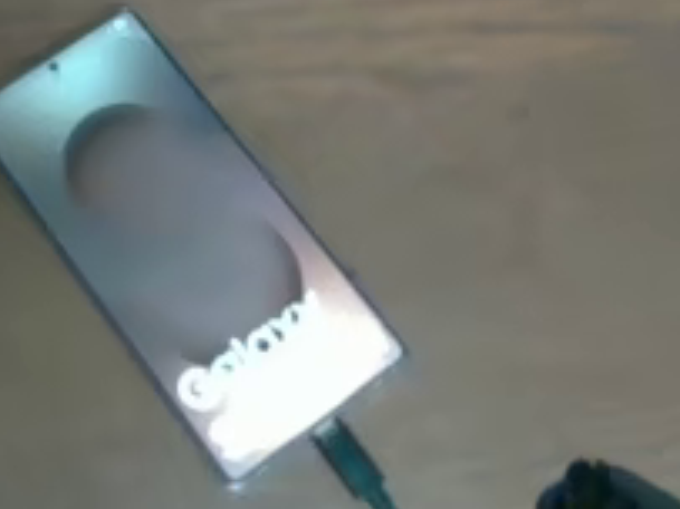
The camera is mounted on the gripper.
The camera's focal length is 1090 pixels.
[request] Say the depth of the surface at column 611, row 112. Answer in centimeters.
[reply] That's 44.1 cm.
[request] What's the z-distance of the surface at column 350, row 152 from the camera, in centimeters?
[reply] 41.4 cm or so.
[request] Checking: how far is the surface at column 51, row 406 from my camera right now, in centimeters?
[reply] 36.3 cm or so.
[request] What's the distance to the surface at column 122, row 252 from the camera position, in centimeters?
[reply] 37.5 cm from the camera.
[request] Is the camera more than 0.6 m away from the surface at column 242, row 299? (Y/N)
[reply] N
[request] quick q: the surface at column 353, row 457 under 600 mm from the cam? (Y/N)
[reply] Y
